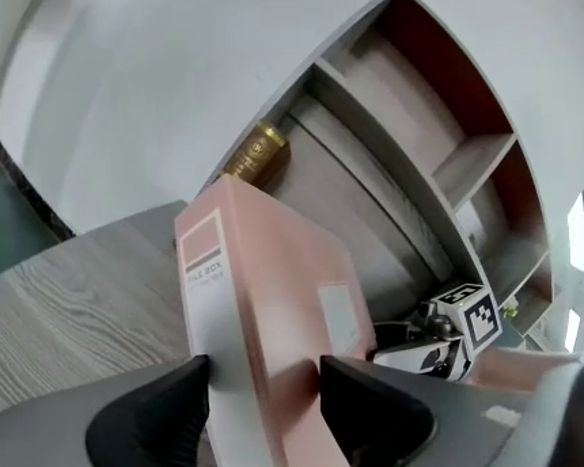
**From this vantage point, how far off is the pink file box at (261, 325)? (Use 'not visible' if it's out of view.)**
3.0 inches.

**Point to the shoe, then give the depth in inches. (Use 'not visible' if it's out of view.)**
not visible

**How far apart are the spot at pixel (131, 257) and the spot at pixel (296, 401) in real space, point to point?**
9.8 inches.

